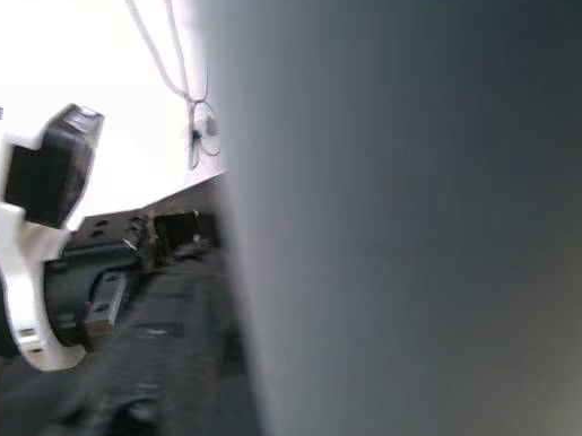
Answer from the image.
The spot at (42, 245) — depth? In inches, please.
6.9
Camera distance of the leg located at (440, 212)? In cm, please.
4.7
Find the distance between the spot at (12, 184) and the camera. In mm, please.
157
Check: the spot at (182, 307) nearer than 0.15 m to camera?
yes
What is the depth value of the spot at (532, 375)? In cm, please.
5.3
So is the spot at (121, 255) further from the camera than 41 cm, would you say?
no
